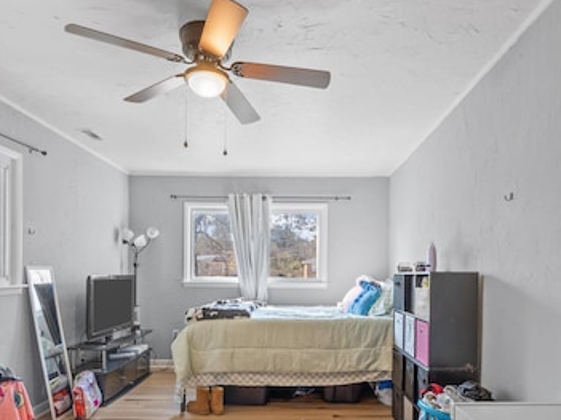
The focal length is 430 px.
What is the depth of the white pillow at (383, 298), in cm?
391.9
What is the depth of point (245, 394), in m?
3.637
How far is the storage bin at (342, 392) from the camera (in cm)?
369.7
